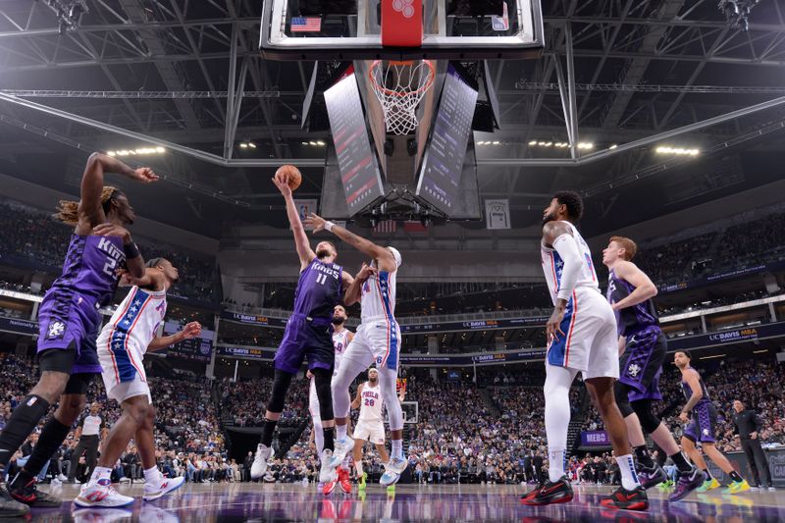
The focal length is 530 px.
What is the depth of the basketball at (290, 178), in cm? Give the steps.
Edges: (279, 167), (300, 184)
True size ≈ 25.8 cm
Apparent size = √((300 - 279)² + (184 - 167)²) = 27 px
Distance from the camera = focal length × true size / apparent size = 530 × 25.8 / 27 = 506.4 cm
